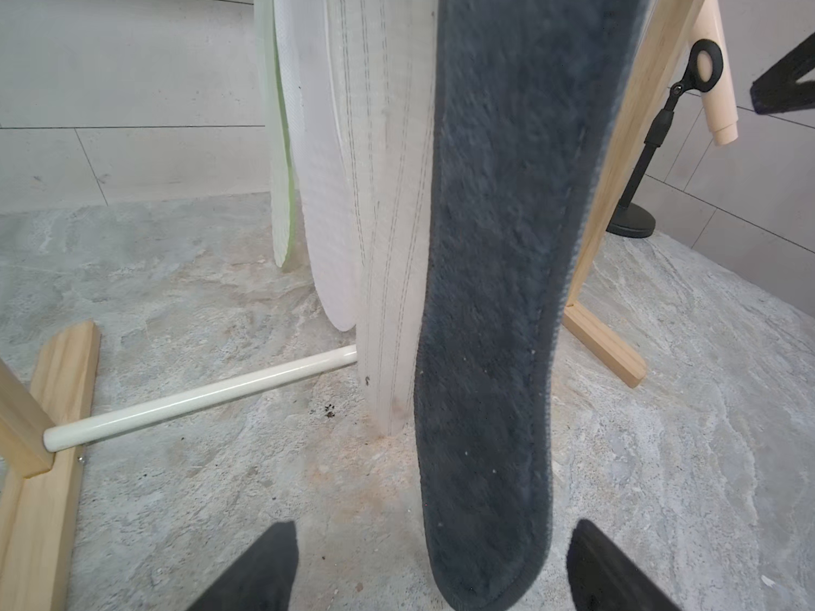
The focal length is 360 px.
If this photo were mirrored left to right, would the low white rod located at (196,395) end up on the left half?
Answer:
No
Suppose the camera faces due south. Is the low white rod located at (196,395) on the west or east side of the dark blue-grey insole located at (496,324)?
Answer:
East
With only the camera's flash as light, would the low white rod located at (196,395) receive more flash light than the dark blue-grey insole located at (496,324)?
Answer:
No
